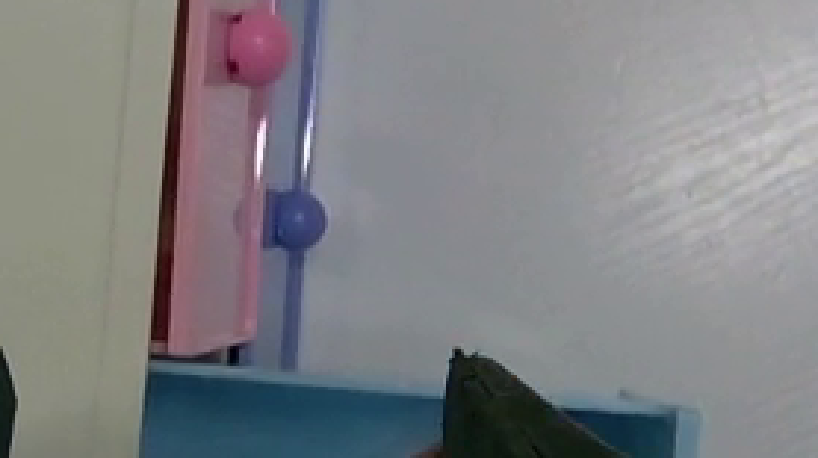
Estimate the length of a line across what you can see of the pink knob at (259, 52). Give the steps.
Physical span ≈ 1.8 cm
Endpoints: (259, 10), (259, 84)
Span in pixels = 84 - 10 = 74 px
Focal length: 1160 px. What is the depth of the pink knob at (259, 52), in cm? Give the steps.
Depth = focal length × physical span / span in pixels = 1160 × 1.8 / 74 = 28.2 cm
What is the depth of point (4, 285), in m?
0.253
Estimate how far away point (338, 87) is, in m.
0.401
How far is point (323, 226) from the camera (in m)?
0.363
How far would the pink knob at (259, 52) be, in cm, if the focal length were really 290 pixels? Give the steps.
Depth = focal length × physical span / span in pixels = 290 × 1.8 / 74 = 7.1 cm
